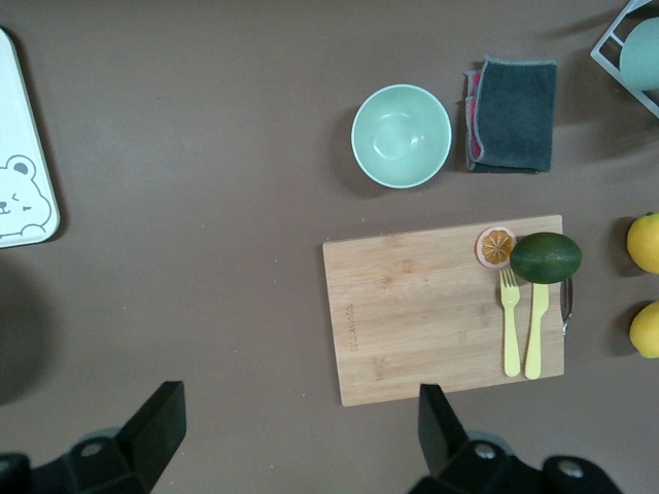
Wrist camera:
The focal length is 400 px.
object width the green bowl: 11.9 cm
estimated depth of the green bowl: 50.6 cm
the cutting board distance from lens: 54.8 cm
